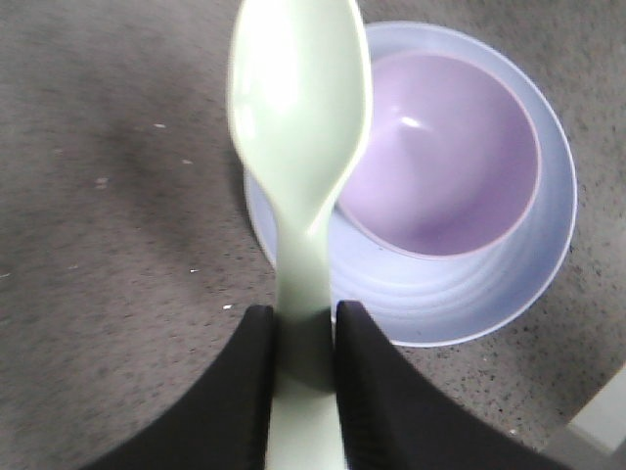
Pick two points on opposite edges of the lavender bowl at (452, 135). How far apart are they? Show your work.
Real size ~ 12.6 cm
Edge pixels: (422, 256), (471, 64)
Size in pixels = sqrt((471 - 422)**2 + (256 - 64)**2) = 198 px
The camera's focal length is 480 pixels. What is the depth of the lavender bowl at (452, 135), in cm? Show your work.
Distance from the camera = focal length * real size / size in pixels = 480 * 12.6 / 198 = 30.5 cm
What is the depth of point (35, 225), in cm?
32.0
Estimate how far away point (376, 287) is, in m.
0.31
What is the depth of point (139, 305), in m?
0.31
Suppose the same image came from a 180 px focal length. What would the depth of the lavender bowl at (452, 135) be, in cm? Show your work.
Distance from the camera = focal length * real size / size in pixels = 180 * 12.6 / 198 = 11.5 cm
